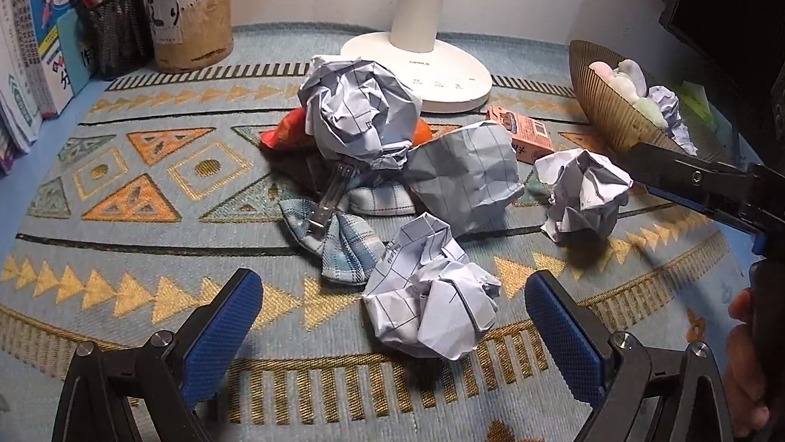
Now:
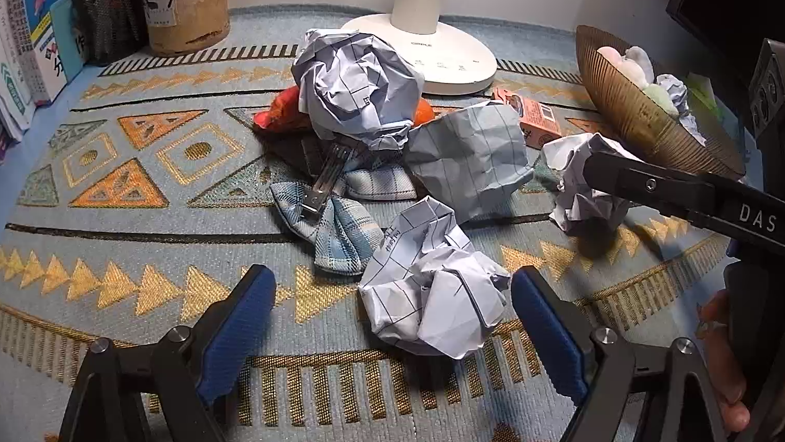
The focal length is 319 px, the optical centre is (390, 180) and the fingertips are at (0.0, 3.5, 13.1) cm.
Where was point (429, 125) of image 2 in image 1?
[427, 145]
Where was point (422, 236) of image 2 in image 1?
[421, 249]
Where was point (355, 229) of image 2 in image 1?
[358, 243]
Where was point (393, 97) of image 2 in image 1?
[392, 120]
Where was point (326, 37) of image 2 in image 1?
[330, 64]
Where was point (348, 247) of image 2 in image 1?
[352, 259]
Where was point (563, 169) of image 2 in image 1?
[554, 184]
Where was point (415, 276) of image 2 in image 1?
[414, 286]
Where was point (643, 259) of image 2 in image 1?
[633, 267]
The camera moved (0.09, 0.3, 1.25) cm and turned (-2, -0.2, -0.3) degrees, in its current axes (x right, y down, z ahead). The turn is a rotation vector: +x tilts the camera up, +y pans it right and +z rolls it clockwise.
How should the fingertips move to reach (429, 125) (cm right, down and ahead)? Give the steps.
In image 1: (427, 145)
Lens distortion: small
With the camera's turn undone = (427, 145) rotated by (2, 0.2, 0.3) degrees = (429, 134)
Disparity in y = 134 - 125 = 9 px, too small to triangulate
Depth: about 16.0 cm
Right of the camera = (x - centre x) * depth / focal length = (429 - 390) * 16.0 / 319 = 2.0 cm
Down from the camera = (y - centre y) * depth / focal length = (125 - 180) * 16.0 / 319 = -2.8 cm
Offset = (right, down, depth) - fingertips = (2.0, -2.8, 16.0) - (0.0, 3.5, 13.1) = (2.0, -6.3, 2.9) cm
Between the fingers? no
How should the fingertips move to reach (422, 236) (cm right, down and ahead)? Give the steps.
In image 1: (421, 249)
Lens distortion: small
With the camera's turn undone = (421, 249) rotated by (2, 0.2, 0.3) degrees = (422, 238)
Disparity in y = 238 - 236 = 2 px, too small to triangulate
Depth: about 13.1 cm
Right of the camera = (x - centre x) * depth / focal length = (422 - 390) * 13.1 / 319 = 1.3 cm
Down from the camera = (y - centre y) * depth / focal length = (236 - 180) * 13.1 / 319 = 2.3 cm
Offset = (right, down, depth) - fingertips = (1.3, 2.3, 13.1) - (0.0, 3.5, 13.1) = (1.3, -1.2, 0.0) cm
Between the fingers? maybe
